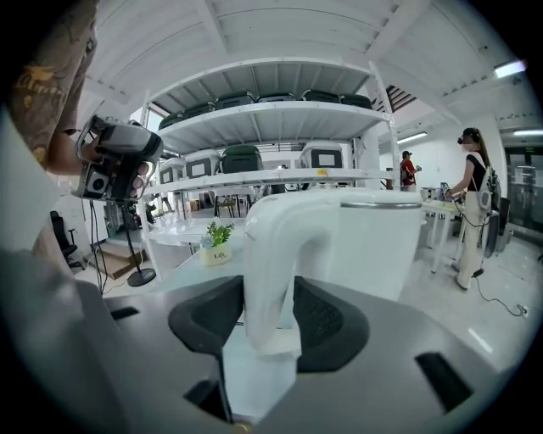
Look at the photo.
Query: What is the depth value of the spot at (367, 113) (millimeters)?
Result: 585
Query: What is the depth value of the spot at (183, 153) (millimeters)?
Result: 1227
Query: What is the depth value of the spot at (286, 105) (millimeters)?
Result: 612
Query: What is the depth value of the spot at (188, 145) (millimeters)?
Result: 1064
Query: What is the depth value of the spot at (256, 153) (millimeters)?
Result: 888
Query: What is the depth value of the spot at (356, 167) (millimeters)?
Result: 1183
